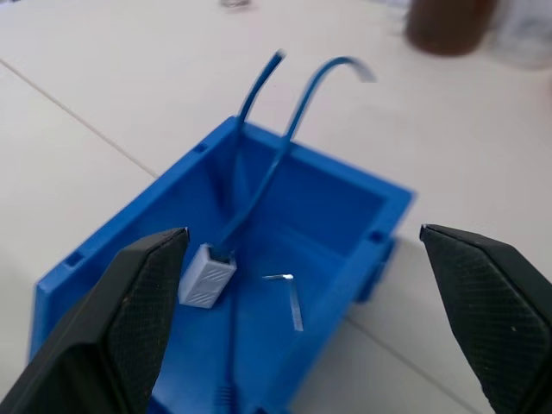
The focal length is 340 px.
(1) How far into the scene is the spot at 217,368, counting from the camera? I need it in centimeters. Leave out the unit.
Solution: 20.1
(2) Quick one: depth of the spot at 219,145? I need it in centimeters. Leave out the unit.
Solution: 20.5
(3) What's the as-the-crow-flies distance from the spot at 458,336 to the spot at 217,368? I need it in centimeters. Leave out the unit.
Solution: 15.5
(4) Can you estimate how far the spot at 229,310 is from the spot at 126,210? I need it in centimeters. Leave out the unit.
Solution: 9.2
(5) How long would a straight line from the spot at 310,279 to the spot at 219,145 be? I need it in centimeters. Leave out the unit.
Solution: 10.5
